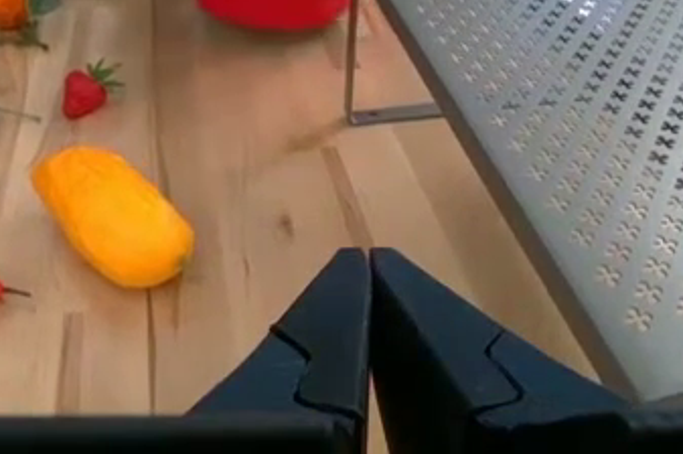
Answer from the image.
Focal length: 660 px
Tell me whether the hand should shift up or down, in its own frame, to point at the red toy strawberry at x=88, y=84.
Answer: Down.
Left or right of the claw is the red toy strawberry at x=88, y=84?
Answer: Left.
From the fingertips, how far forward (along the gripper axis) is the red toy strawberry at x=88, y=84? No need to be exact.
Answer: About 0.37 m.
